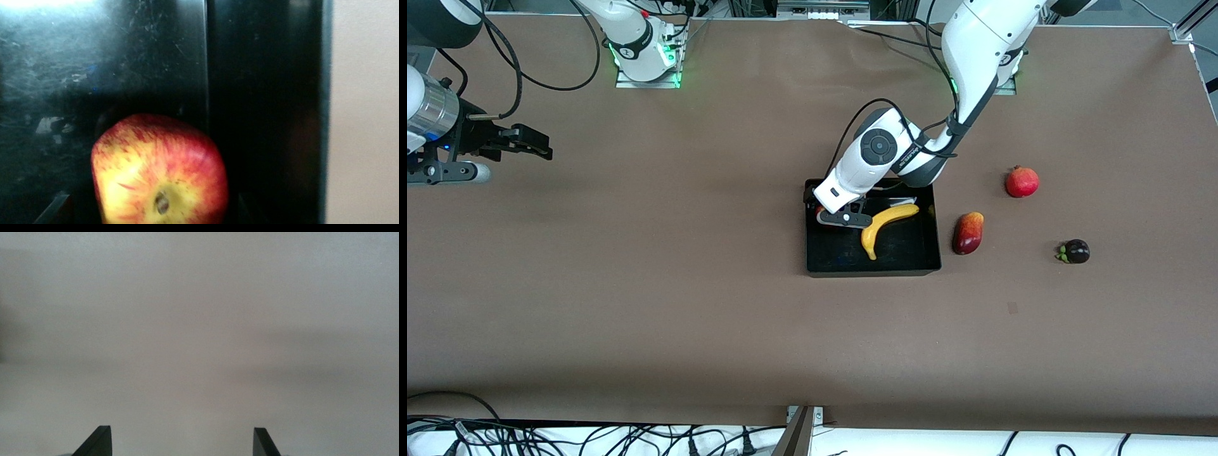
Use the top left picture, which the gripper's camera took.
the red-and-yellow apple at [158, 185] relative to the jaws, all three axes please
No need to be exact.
right 0 centimeters, up 2 centimeters, back 3 centimeters
